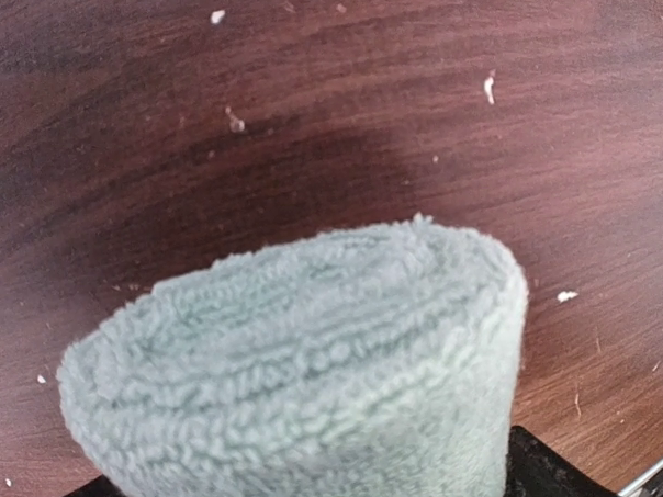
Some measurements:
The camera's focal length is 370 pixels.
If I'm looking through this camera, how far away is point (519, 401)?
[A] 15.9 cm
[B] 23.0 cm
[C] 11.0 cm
[C]
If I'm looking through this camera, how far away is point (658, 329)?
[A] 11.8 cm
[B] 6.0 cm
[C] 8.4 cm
[A]
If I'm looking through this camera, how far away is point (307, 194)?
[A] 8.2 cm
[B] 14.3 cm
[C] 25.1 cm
[A]
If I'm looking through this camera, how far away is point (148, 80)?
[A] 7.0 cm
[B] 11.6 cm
[A]
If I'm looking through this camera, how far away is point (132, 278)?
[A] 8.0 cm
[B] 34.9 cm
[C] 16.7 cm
[A]
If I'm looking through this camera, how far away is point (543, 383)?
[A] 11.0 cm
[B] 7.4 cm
[A]
